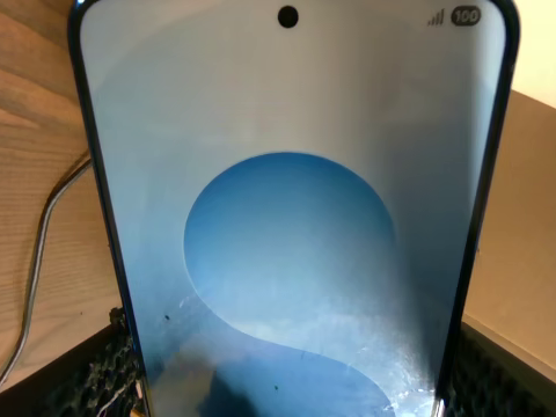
the spot at pixel column 248, row 313 depth from viewpoint: 8cm.
the spot at pixel column 180, row 218 depth from viewpoint: 7cm.
the spot at pixel column 363, row 393 depth from viewpoint: 9cm.
the spot at pixel column 379, row 236 depth from viewpoint: 7cm.
the spot at pixel column 327, row 367 depth from viewpoint: 9cm.
the spot at pixel column 326, row 357 depth from viewpoint: 9cm.
